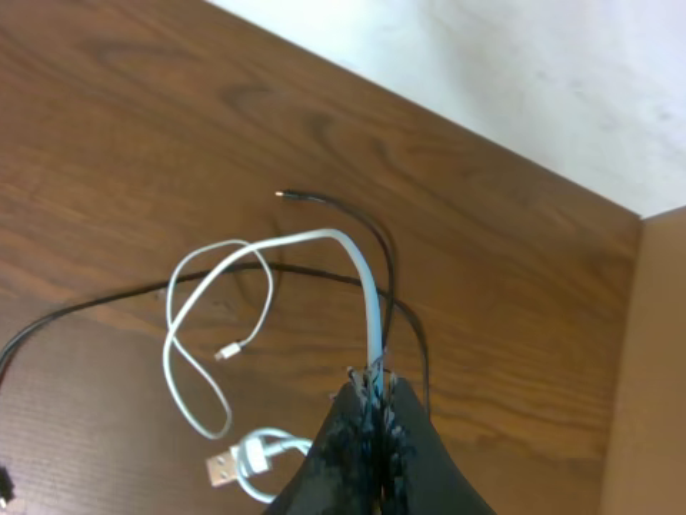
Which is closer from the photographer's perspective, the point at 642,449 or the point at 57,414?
the point at 57,414

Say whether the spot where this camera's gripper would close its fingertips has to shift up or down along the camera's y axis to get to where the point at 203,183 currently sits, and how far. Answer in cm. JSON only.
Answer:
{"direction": "up", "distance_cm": 10.9}

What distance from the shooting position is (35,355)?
1.349 feet

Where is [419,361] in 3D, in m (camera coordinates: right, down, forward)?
(0.084, 0.112, 0.501)

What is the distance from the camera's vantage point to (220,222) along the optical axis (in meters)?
0.472

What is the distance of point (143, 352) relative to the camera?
43.3 centimetres

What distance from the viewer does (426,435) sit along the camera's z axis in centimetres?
6.9

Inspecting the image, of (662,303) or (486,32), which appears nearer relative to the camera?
(486,32)

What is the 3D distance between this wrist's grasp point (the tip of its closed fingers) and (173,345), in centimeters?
38.5

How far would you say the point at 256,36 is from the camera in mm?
518

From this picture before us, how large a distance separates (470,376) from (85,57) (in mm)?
519

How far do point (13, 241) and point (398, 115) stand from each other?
40.8 cm

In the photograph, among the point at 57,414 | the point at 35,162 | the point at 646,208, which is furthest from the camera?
the point at 646,208

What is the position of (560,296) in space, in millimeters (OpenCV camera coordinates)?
(272, 49, 564)

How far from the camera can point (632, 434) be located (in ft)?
1.716

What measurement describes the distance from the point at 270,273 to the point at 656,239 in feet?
1.648

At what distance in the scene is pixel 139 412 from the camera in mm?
424

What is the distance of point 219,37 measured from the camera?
0.506 m

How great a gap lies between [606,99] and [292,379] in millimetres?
419

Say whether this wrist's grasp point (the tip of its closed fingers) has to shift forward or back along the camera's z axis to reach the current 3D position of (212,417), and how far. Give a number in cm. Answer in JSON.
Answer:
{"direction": "forward", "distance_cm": 34.5}

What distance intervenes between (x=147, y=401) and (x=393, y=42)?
421 mm

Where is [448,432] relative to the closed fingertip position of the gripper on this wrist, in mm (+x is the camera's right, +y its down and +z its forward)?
(109, 155, 400)

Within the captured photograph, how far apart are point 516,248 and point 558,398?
0.609 feet

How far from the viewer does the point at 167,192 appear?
1.523ft

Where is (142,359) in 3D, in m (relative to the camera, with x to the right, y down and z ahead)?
(-0.182, 0.093, 0.432)

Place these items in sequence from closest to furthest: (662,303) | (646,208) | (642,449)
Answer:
(642,449), (662,303), (646,208)
